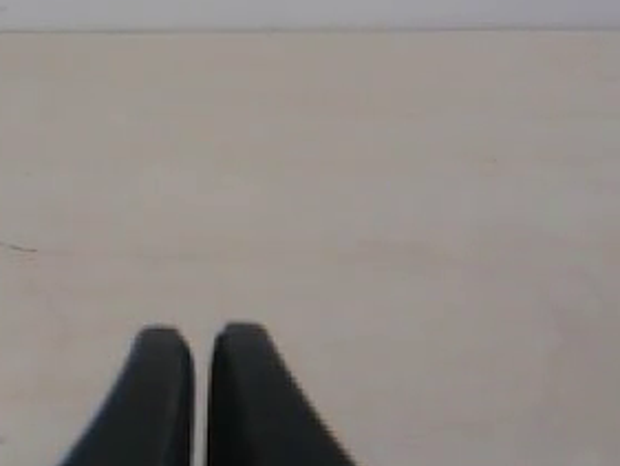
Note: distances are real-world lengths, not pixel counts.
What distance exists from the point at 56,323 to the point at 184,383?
1.175 ft

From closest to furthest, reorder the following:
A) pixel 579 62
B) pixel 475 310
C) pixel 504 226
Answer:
pixel 475 310, pixel 504 226, pixel 579 62

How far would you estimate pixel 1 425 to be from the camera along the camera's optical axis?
0.40 meters

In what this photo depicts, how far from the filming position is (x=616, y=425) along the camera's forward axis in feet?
1.36

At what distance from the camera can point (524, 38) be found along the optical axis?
70.2cm

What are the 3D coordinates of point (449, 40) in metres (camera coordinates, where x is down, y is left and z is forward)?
(-0.123, -0.089, 0.697)

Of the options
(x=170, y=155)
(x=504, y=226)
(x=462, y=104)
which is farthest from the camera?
(x=462, y=104)

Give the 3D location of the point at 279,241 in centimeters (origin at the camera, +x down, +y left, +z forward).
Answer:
(0.4, 1.4, 50.6)

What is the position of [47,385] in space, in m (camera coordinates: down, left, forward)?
(0.059, 0.101, 0.421)

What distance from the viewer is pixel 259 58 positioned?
0.67 metres

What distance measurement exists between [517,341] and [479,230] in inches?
3.09

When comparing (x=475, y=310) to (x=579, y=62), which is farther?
(x=579, y=62)

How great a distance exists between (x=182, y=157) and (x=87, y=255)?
9.6cm

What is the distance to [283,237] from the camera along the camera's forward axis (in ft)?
1.66

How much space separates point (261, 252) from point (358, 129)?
0.425ft

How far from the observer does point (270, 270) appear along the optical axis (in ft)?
1.59

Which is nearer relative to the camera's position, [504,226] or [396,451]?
[396,451]

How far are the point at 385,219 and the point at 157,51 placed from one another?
9.02 inches

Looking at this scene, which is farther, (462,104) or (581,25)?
(581,25)

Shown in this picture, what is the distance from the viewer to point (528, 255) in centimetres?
50.3

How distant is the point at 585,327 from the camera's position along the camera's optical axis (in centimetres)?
46.2

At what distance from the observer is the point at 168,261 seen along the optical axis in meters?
0.49

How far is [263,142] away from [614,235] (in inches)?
7.14
